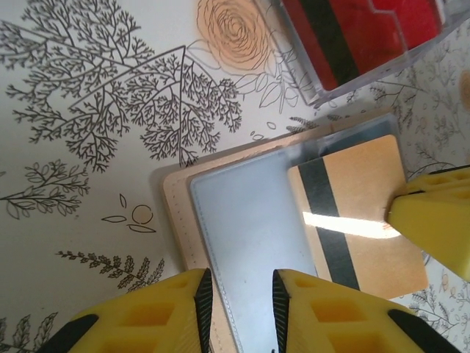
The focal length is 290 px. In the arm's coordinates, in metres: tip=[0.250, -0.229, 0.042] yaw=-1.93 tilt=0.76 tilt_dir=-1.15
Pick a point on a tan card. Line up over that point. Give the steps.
Tan card: at (360, 191)
Where the gripper would land: (203, 264)
Offset right in the picture ≈ 0.075 m
Offset up in the picture ≈ 0.028 m
Picture right, in the arm's axes = (cos(yaw), sin(yaw)) = (cos(-1.93), sin(-1.93)) = (-0.352, -0.936)
Picture up, in the arm's axes = (-sin(yaw), cos(yaw)) = (0.936, -0.352)
Move = offset right * picture right + offset up * picture up = 0.075 * (-0.352, -0.936) + 0.028 * (0.936, -0.352) = (0.000, -0.080) m
Goal = tip + move = (0.250, -0.229) + (0.000, -0.080) = (0.250, -0.309) m
Distance to move = sqrt(0.000^2 + (-0.080)^2) = 0.080 m
Lined up already (within 0.02 m)? 0.080 >= 0.02, so no
